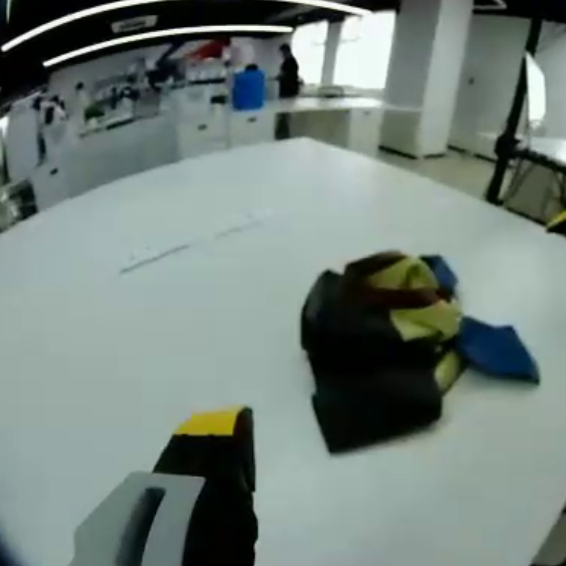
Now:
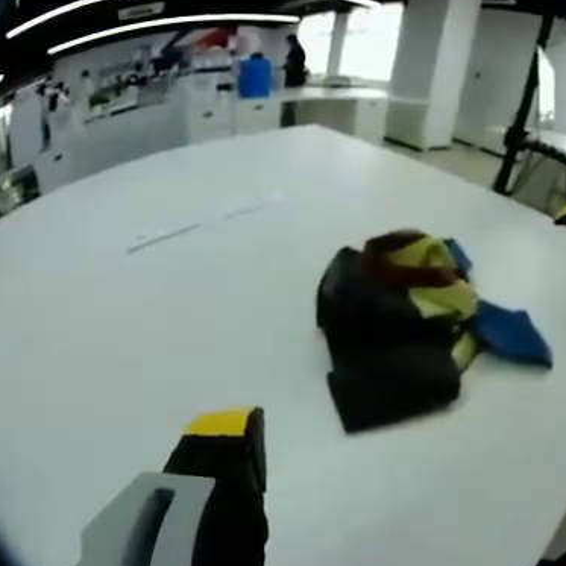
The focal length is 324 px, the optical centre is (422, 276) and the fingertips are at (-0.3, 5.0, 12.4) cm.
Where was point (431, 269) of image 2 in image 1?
[412, 291]
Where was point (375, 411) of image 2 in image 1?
[359, 432]
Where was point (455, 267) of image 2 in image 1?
[437, 287]
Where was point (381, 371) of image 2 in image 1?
[363, 393]
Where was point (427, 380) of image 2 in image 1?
[410, 399]
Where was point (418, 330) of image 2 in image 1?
[399, 352]
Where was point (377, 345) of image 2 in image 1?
[358, 368]
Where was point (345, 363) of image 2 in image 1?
[328, 386]
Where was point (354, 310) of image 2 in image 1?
[335, 334]
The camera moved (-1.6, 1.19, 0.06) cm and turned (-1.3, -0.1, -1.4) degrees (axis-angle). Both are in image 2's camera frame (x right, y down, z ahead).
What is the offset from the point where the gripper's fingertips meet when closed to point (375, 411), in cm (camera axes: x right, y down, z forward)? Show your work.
Match in image 1: (359, 432)
Lens distortion: too large to triangulate
Estimated depth ≈ 23.1 cm
Right of the camera ≈ -3.6 cm
Down from the camera ≈ 10.4 cm
Offset = (right, down, depth) - fingertips = (-3.6, 10.4, 23.1) - (-0.3, 5.0, 12.4) = (-3.3, 5.4, 10.7) cm
Between the fingers? no
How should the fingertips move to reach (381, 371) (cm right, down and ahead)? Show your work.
Match in image 1: (363, 393)
Lens distortion: too large to triangulate
Estimated depth ≈ 24.6 cm
Right of the camera ≈ -3.2 cm
Down from the camera ≈ 7.4 cm
Offset = (right, down, depth) - fingertips = (-3.2, 7.4, 24.6) - (-0.3, 5.0, 12.4) = (-2.9, 2.4, 12.2) cm
Between the fingers? no
